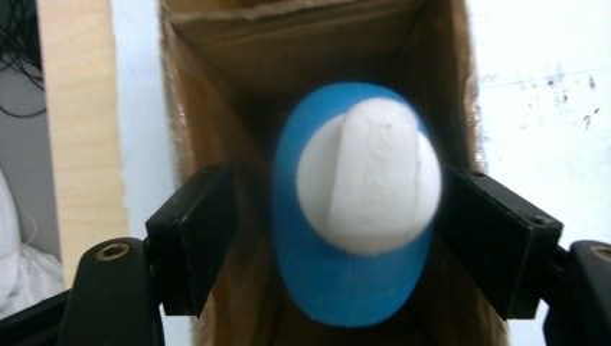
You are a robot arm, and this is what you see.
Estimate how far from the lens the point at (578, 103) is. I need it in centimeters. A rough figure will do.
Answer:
I'd say 25 centimeters.
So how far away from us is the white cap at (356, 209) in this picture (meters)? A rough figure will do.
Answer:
Close to 0.07 meters.
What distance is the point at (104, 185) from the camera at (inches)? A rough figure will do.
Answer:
Roughly 12 inches from the viewpoint.
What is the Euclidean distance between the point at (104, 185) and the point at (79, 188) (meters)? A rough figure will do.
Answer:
Close to 0.03 meters.
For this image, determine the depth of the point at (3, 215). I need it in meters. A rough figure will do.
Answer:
1.00 meters, roughly.
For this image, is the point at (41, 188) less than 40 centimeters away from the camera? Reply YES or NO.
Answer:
NO.
